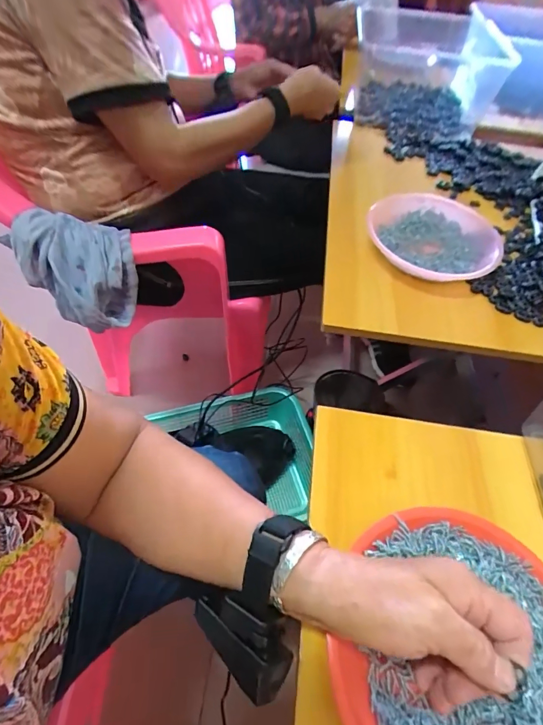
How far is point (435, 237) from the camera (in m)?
0.554
